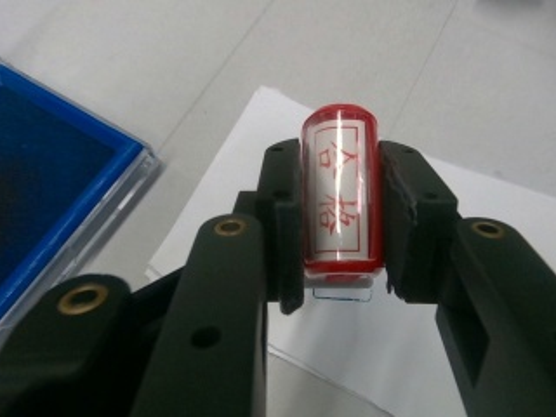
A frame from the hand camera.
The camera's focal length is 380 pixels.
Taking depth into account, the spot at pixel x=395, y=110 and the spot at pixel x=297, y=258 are twelve centimetres apart.
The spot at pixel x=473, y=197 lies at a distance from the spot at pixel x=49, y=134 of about nineteen centimetres.
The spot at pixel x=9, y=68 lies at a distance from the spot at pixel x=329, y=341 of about eighteen centimetres.
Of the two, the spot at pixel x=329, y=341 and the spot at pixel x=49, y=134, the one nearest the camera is the spot at pixel x=329, y=341.
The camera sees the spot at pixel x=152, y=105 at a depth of nineteen centimetres.
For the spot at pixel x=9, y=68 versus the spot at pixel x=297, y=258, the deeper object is the spot at pixel x=9, y=68.
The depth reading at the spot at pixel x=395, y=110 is eighteen centimetres.
